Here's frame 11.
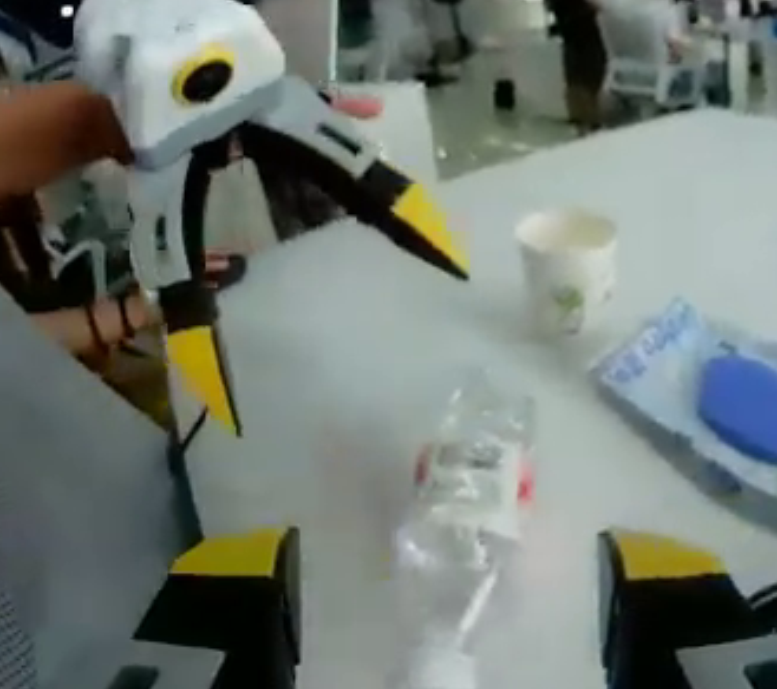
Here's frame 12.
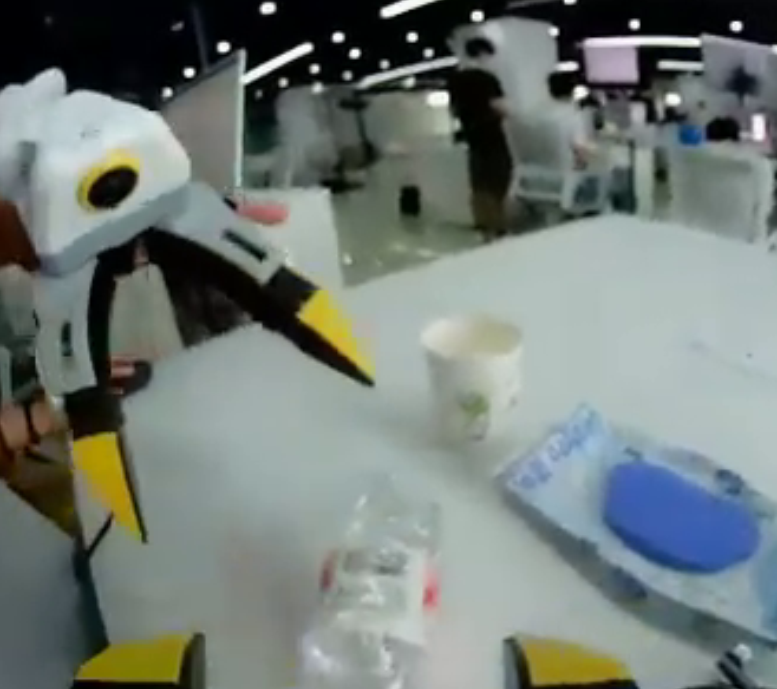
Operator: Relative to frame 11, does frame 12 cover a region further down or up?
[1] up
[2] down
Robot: 1
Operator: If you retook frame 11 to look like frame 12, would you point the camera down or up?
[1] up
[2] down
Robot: 1
